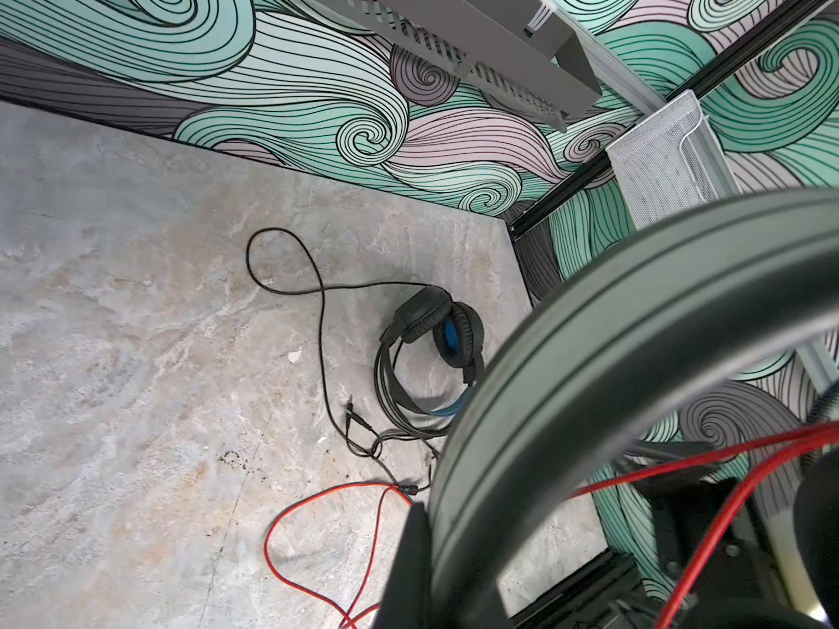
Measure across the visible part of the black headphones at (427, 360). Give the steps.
Actual span ≈ 18.1 cm
Edge pixels: (401, 406), (462, 303)
Span in the image = √((462 - 401)² + (406 - 303)²) = 120 px
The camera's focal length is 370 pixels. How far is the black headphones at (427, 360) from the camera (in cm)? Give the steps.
Depth = focal length · actual span / span in the image = 370 · 18.1 / 120 = 55.8 cm
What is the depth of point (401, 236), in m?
0.726
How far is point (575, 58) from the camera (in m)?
0.506
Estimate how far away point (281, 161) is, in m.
0.644
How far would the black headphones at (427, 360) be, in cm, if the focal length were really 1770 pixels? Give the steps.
Depth = focal length · actual span / span in the image = 1770 · 18.1 / 120 = 267.0 cm
